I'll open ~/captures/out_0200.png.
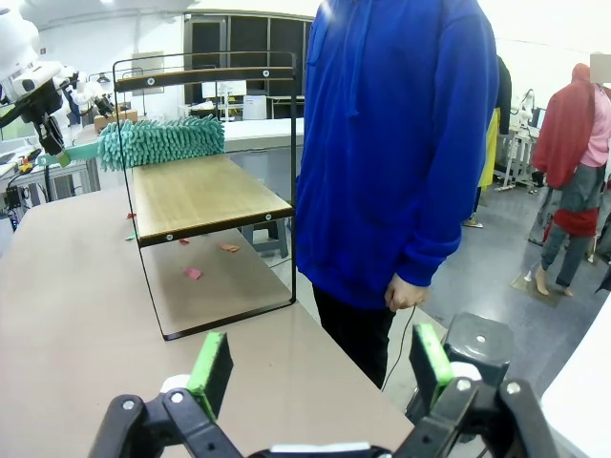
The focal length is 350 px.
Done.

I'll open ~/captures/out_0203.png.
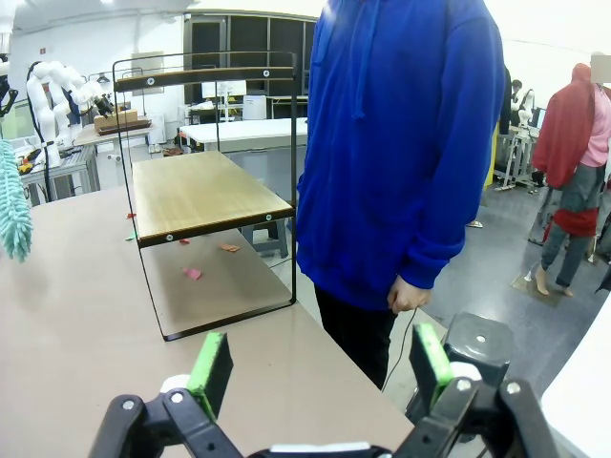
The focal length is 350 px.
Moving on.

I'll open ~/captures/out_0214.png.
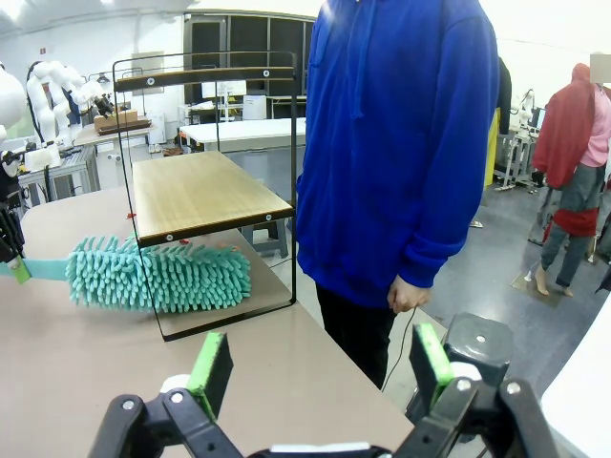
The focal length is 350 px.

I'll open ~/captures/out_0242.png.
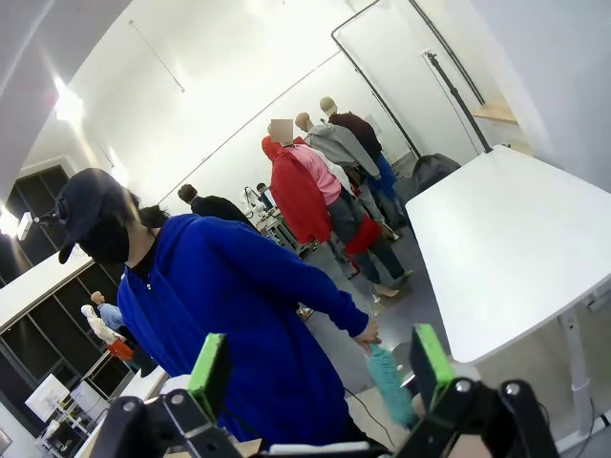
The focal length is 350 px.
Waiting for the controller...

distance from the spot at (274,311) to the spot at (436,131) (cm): 333.0
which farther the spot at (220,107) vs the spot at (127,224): spot at (220,107)
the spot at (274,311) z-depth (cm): 81.9
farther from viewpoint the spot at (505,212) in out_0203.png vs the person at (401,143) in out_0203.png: spot at (505,212) in out_0203.png
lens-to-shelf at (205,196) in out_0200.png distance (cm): 49.0
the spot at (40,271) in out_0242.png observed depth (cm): 557.0
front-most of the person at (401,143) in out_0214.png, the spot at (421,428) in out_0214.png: spot at (421,428) in out_0214.png
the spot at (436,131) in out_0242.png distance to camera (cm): 346.1
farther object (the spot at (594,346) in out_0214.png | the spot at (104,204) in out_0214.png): spot at (104,204) in out_0214.png
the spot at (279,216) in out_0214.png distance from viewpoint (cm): 44.9
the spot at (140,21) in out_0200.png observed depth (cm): 492.0
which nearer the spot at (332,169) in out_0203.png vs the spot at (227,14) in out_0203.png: spot at (332,169) in out_0203.png
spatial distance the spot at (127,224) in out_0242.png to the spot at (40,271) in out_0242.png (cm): 704.0
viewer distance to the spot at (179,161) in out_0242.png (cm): 587.6
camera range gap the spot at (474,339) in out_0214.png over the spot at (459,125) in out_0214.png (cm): 59.2
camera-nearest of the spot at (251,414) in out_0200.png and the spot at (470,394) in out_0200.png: spot at (470,394) in out_0200.png
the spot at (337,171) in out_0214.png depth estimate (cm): 63.6
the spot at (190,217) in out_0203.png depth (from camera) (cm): 42.1
